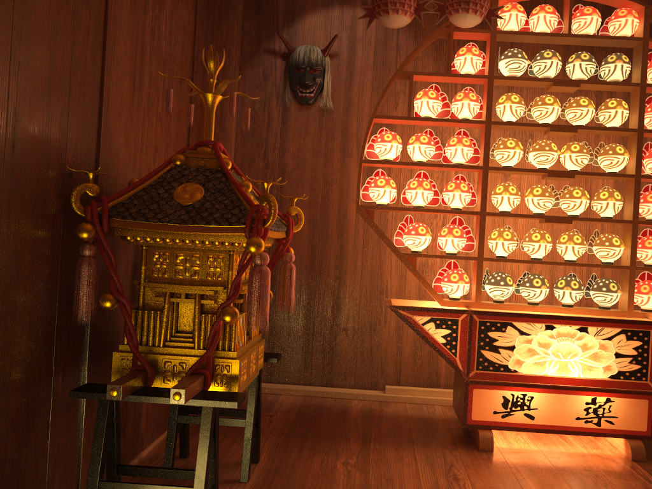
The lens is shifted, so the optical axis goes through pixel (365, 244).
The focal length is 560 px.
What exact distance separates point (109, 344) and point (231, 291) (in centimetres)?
60

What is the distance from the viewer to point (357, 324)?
3359 millimetres

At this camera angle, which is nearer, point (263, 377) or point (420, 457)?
point (420, 457)

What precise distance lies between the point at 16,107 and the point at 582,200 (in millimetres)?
2311

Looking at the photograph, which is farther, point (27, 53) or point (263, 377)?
point (263, 377)

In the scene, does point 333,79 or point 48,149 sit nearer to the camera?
point 48,149

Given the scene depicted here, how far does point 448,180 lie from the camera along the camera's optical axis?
3348 mm

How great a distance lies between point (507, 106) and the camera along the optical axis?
272 centimetres

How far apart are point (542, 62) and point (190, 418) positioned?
2.23 meters

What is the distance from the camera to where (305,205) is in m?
3.37

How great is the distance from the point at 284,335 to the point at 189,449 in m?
1.11

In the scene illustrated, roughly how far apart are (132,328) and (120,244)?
1.45 feet

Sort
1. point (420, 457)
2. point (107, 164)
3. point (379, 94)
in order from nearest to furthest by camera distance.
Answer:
point (107, 164) < point (420, 457) < point (379, 94)

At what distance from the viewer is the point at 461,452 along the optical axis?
2490 millimetres

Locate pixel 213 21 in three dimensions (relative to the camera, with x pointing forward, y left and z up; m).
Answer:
(2.83, 0.76, 1.12)

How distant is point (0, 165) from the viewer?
1.31m

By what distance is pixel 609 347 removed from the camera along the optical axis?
258 centimetres

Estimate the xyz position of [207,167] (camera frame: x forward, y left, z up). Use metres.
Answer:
(1.81, 0.51, 0.25)

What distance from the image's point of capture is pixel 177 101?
2401mm

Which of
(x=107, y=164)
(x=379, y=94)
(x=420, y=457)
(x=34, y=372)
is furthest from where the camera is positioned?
(x=379, y=94)

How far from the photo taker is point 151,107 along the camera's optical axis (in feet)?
7.04

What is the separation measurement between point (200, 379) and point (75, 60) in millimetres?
976

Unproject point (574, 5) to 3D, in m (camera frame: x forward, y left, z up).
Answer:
(3.34, -1.24, 1.42)
